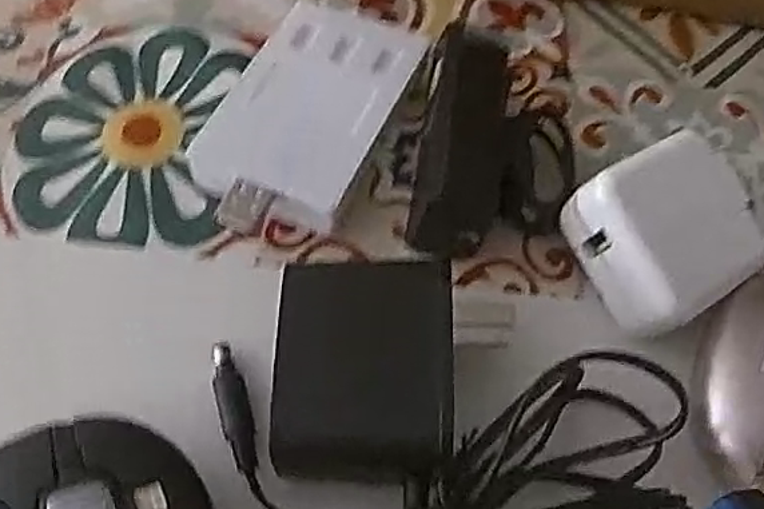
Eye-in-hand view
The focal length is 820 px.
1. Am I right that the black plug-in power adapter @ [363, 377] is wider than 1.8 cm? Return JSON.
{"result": true}
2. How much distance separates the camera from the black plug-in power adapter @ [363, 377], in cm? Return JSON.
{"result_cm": 18.2}
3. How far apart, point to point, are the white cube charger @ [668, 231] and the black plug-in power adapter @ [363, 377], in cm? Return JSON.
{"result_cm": 8.5}
